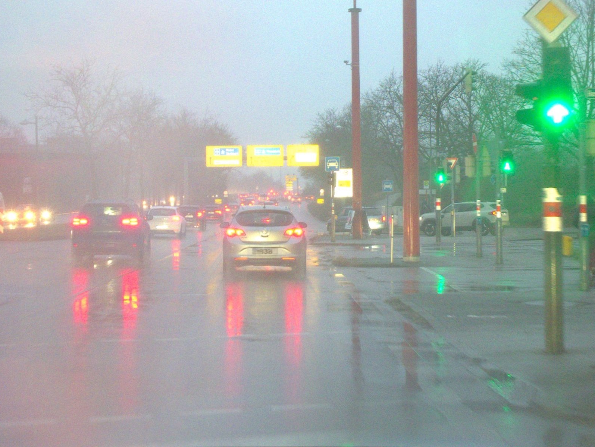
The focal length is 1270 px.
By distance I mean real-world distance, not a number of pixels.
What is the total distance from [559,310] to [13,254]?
37748mm

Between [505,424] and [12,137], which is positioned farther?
[12,137]

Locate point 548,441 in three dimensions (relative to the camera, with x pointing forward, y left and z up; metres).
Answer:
(9.51, -1.87, -1.61)

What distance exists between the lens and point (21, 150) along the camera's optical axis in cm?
5126

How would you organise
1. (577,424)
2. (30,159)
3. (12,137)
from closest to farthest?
1. (577,424)
2. (12,137)
3. (30,159)

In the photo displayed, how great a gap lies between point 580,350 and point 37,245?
43987 mm

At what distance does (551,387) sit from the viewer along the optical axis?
9.50 metres

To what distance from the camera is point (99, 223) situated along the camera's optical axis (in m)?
31.8

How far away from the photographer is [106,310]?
104 feet

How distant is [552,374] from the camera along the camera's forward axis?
9.49 m

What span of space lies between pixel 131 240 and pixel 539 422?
2321 centimetres

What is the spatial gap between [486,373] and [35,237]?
43.5m

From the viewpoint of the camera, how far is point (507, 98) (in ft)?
35.1

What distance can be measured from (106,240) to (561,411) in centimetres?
2362

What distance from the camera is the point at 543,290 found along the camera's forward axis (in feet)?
31.2

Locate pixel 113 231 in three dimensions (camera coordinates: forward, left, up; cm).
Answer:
(3188, 459, -20)

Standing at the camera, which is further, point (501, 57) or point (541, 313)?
point (501, 57)

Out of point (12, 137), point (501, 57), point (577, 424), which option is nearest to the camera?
point (577, 424)

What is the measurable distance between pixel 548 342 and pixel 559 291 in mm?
393

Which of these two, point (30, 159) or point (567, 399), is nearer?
point (567, 399)

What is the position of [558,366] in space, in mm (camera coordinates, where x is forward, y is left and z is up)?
(9567, -1959, -1064)

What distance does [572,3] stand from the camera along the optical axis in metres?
12.6

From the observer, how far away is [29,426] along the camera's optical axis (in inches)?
343
